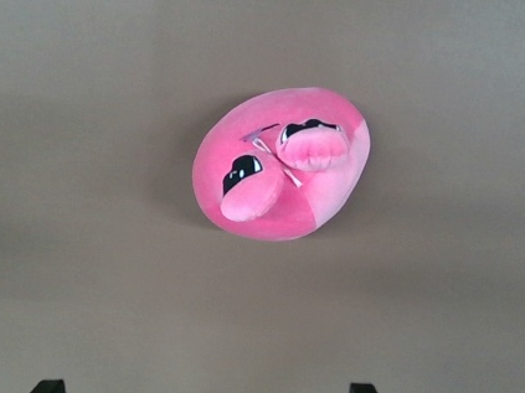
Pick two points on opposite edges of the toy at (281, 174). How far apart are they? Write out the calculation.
True size ≈ 14.4 cm
Edge pixels: (281, 91), (281, 239)
Size in the image = 239 − 91 = 148 px
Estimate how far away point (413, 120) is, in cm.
54.9
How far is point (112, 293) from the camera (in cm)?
61.9
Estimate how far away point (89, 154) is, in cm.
56.2
